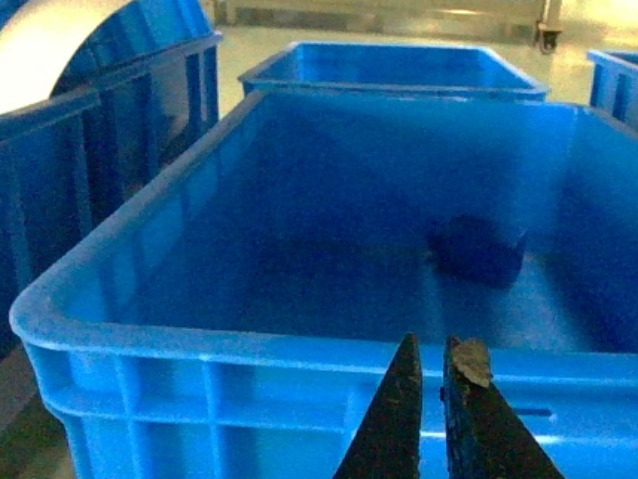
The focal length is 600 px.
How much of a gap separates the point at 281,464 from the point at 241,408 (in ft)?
0.095

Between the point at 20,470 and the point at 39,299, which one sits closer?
the point at 39,299

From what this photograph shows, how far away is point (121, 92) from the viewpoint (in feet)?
2.098

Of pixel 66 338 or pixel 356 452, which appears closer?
pixel 356 452

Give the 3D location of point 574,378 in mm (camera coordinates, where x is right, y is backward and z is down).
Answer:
(73, -167, 40)

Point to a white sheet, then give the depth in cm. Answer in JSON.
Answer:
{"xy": [58, 31], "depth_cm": 51.9}

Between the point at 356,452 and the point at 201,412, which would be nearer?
the point at 356,452

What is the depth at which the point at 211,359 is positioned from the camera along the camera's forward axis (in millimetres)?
178

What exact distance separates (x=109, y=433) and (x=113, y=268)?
0.217ft

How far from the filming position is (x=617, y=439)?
169 mm

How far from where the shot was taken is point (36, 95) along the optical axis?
50.4 cm

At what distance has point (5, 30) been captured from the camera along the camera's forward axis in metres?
0.541

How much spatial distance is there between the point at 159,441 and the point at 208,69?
81.6 cm

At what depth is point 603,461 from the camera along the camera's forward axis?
0.172 metres

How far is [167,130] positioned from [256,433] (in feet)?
2.138

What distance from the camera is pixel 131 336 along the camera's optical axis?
0.185m

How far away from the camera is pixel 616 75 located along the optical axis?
32.20 inches

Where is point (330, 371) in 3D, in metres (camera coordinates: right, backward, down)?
(0.004, -0.183, 0.040)
